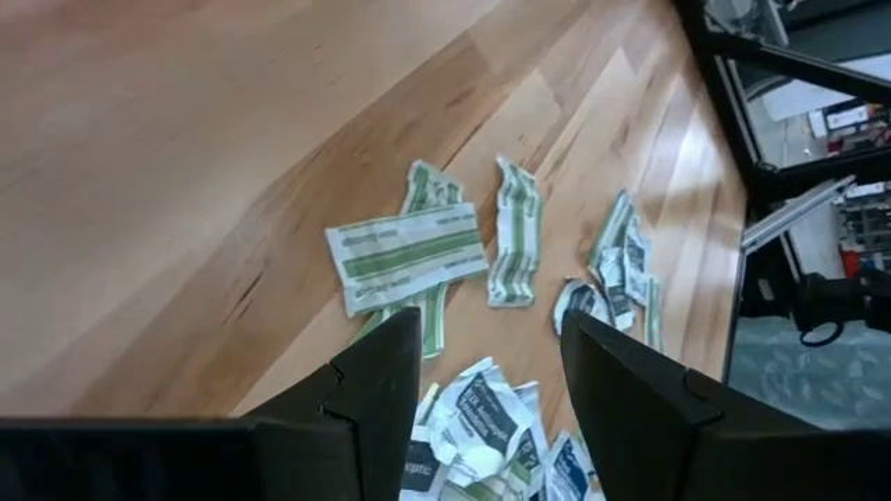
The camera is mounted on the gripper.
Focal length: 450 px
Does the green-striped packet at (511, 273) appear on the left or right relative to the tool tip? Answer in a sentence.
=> With the gripper as reference, the green-striped packet at (511, 273) sits to the right.
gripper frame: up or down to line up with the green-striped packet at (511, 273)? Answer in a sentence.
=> For pointing at the green-striped packet at (511, 273), the required vertical shift in gripper coordinates is down.
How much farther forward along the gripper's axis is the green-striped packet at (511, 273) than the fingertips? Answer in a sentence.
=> The remaining forward travel before the fingers are even with the green-striped packet at (511, 273) is 123 millimetres.
